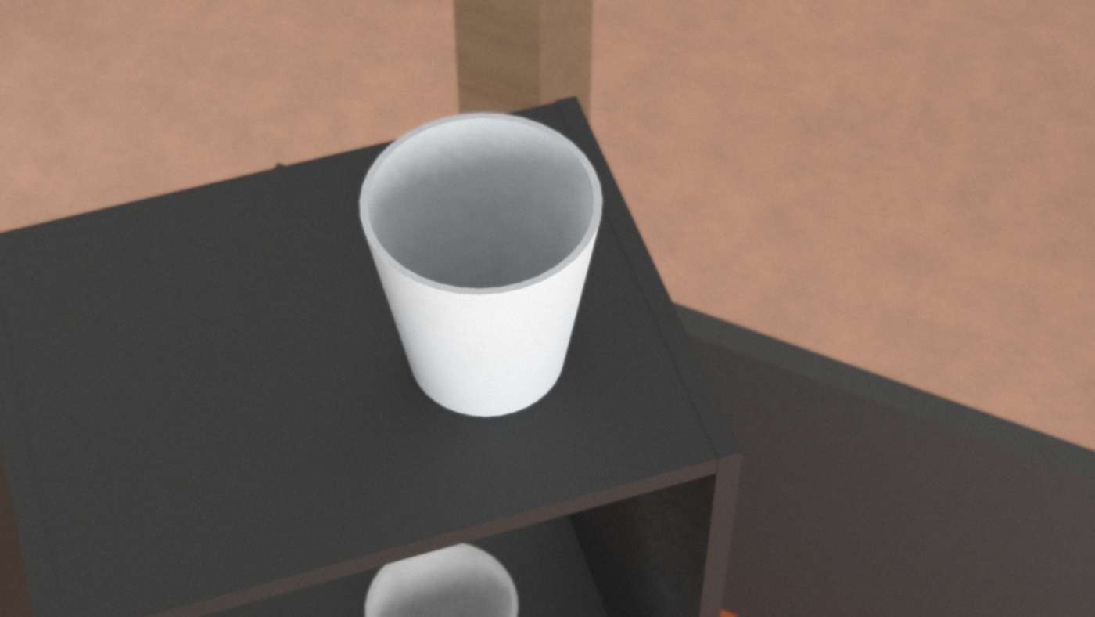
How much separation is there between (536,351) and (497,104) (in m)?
1.488

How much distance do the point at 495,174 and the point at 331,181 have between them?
116mm

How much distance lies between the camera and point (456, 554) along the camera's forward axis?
1.030 m

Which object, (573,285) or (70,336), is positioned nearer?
(573,285)

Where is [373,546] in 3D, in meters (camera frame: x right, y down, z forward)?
(-0.067, 0.091, 0.759)

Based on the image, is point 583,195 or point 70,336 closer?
point 583,195

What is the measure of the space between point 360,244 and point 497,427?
4.46 inches

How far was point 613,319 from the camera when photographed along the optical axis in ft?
2.717

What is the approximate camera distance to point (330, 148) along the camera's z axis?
9.005 feet

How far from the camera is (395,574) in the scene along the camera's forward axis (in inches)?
40.36

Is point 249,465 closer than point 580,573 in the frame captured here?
Yes

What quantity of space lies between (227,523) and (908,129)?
6.968ft

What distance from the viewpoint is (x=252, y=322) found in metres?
0.827

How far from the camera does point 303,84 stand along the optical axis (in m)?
2.822

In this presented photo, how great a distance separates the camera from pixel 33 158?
2.733 meters

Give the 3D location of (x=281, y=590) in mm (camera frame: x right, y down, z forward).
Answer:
(-102, 108, 757)

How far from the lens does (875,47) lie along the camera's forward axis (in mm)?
2869
